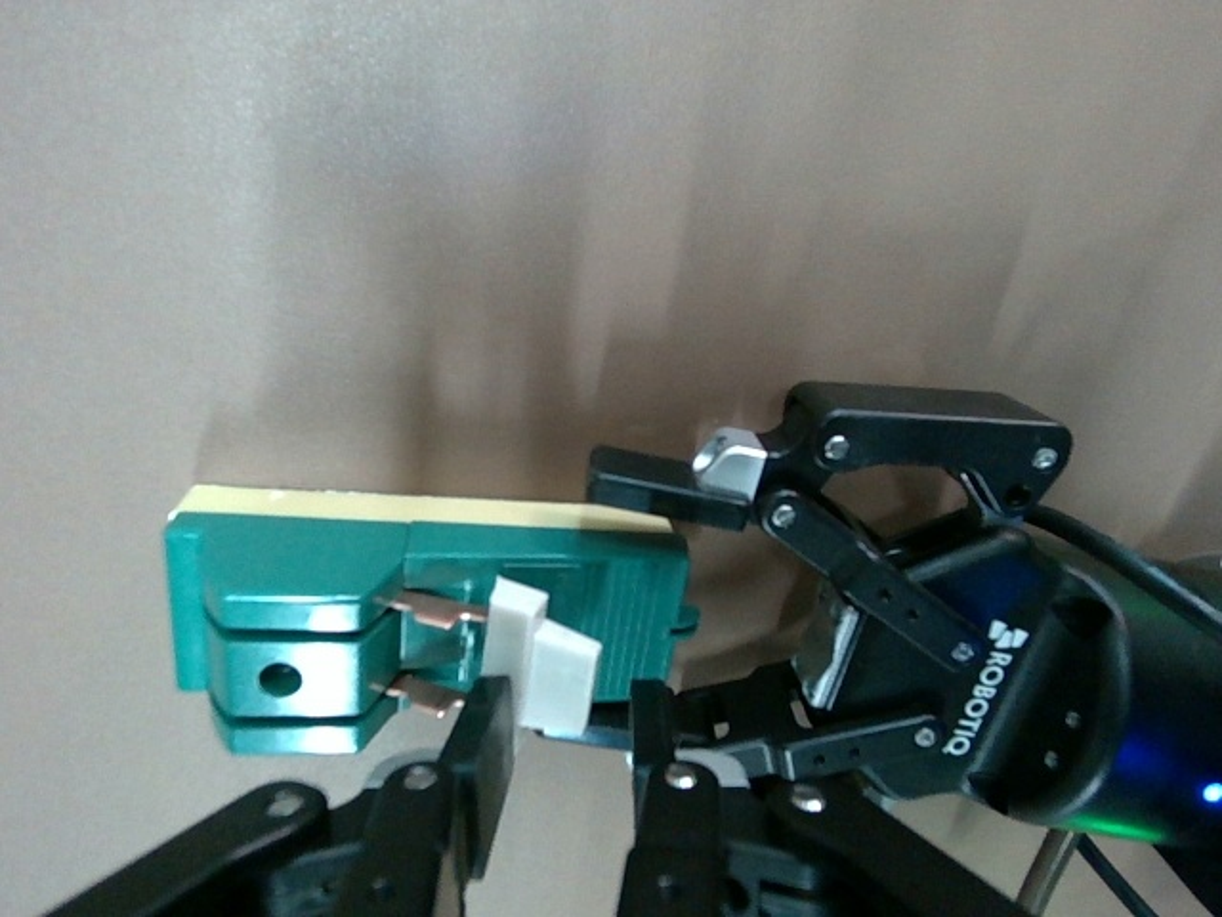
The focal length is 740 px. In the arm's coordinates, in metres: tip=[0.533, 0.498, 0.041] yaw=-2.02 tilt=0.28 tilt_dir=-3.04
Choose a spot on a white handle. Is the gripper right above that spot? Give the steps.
White handle: at (545, 660)
Where the gripper would land: (567, 730)
Offset right in the picture ≈ -0.004 m
Offset up in the picture ≈ 0.022 m
Picture right, in the arm's axes = (cos(yaw), sin(yaw)) = (cos(-2.02), sin(-2.02)) = (-0.434, -0.901)
Picture up, in the arm's axes = (-sin(yaw), cos(yaw)) = (0.901, -0.434)
Move = offset right × picture right + offset up × picture up = -0.004 × (-0.434, -0.901) + 0.022 × (0.901, -0.434) = (0.022, -0.006) m
Target = tip + move = (0.533, 0.498) + (0.022, -0.006) = (0.555, 0.492) m
Distance to move = √(0.022² + (-0.006)²) = 0.023 m
Lined up (within 0.02 m)? 0.023 ≥ 0.02, so no
